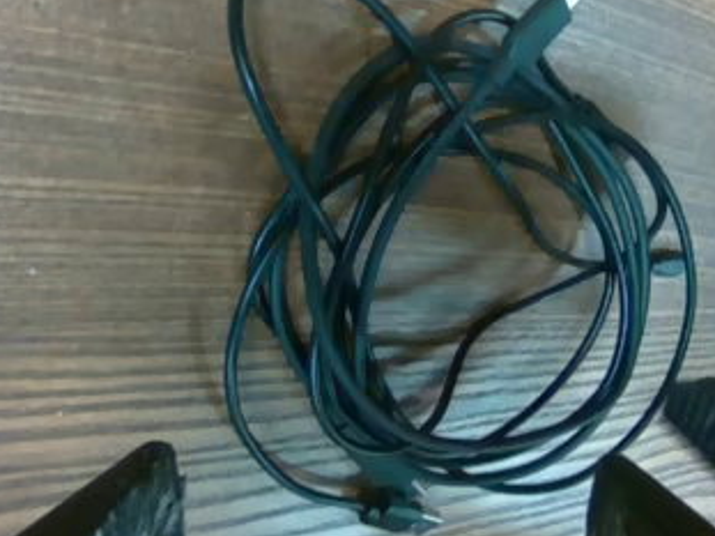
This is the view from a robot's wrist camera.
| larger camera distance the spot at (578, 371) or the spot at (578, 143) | the spot at (578, 371) |
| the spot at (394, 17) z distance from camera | 0.201 m |
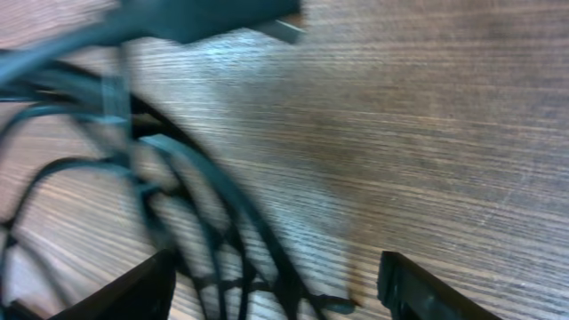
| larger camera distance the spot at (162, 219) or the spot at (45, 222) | the spot at (45, 222) |
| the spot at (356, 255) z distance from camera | 0.155 m |
